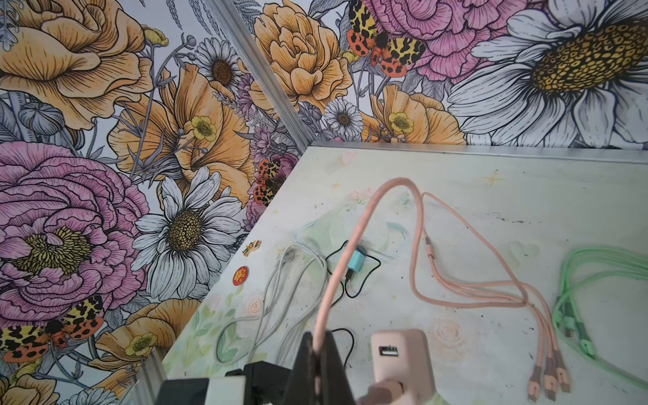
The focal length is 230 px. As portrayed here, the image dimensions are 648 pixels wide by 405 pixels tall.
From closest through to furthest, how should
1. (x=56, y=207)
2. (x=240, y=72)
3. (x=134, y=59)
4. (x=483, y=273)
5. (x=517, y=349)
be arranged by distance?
(x=517, y=349) < (x=483, y=273) < (x=56, y=207) < (x=134, y=59) < (x=240, y=72)

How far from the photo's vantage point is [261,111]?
0.685 metres

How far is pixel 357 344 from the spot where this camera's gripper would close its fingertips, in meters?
0.323

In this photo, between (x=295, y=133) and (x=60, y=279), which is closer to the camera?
(x=60, y=279)

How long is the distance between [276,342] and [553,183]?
1.777 feet

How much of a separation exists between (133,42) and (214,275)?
0.549 m

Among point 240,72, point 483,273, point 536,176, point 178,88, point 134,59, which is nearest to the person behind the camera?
point 483,273

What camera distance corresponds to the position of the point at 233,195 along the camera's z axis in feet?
2.221

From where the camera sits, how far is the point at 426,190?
0.463 m

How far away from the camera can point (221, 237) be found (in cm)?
67.7

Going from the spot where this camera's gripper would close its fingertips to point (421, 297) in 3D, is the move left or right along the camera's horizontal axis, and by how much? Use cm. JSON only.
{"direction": "right", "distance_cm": 16.7}

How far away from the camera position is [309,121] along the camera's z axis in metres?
0.746

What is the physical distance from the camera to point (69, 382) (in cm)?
49.5

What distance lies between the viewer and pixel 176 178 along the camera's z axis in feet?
1.844

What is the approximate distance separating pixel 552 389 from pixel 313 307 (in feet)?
1.070

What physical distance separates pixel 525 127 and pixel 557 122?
0.040 m

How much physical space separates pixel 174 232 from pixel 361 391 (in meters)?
0.540

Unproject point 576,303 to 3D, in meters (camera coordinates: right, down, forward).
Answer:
(0.319, 0.102, 0.278)

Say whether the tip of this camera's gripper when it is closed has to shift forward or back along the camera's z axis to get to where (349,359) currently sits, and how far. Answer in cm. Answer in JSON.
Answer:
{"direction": "forward", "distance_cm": 27.2}

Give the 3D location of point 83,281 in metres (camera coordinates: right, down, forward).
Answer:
(-0.496, 0.132, 0.478)

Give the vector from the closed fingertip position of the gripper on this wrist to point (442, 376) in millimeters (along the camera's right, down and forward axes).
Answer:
(167, 151, 207)

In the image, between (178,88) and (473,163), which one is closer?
(473,163)

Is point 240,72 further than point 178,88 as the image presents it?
Yes

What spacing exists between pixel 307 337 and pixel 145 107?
0.607 m

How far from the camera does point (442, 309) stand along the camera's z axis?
34.2 centimetres

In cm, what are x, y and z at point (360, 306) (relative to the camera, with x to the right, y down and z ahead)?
(7.6, 15.3, 40.3)

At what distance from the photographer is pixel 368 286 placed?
416mm
